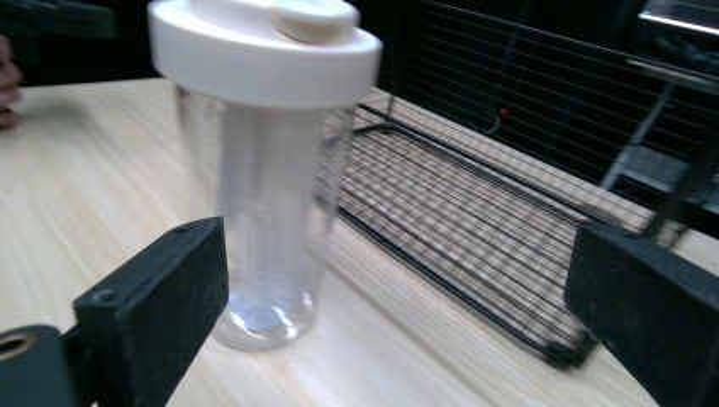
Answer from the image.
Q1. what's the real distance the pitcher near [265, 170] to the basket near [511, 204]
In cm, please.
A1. About 32.4 cm, straight-line.

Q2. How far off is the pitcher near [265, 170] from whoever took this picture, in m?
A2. Close to 0.141 m.

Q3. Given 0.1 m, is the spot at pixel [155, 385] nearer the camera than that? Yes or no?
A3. Yes.

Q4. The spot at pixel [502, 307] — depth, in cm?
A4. 26.8 cm from the camera.

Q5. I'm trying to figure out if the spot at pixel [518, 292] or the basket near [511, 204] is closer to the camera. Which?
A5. The spot at pixel [518, 292] is closer.

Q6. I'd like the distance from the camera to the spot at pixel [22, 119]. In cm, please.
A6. The depth is 36.3 cm.

